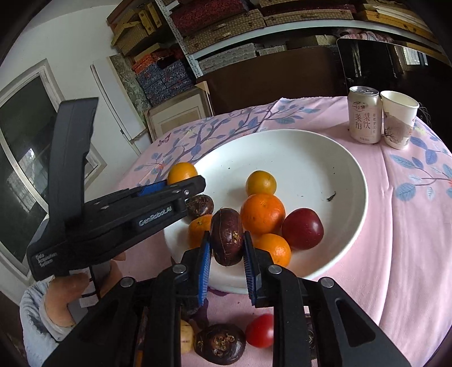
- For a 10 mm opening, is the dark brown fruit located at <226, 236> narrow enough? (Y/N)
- N
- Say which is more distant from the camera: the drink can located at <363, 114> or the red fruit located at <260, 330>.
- Of the pair the drink can located at <363, 114> and the red fruit located at <260, 330>, the one farther out is the drink can.
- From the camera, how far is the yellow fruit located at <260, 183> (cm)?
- The yellow fruit located at <260, 183> is at a depth of 19.7 cm.
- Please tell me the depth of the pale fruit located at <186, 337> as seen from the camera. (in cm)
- The depth of the pale fruit located at <186, 337> is 11.0 cm.
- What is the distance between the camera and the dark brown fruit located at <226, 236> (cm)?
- The dark brown fruit located at <226, 236> has a depth from the camera of 10.6 cm.
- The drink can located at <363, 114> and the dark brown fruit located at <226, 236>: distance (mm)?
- In the real scene, the drink can located at <363, 114> and the dark brown fruit located at <226, 236> are separated by 269 mm, point to point.
